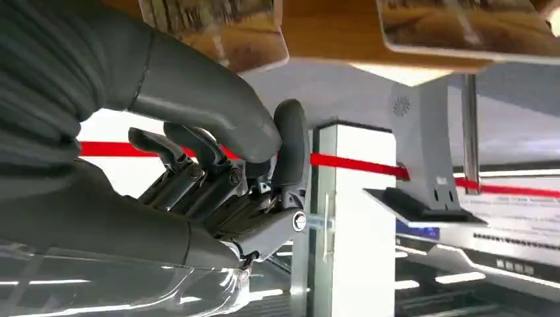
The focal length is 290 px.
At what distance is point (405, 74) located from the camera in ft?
1.501
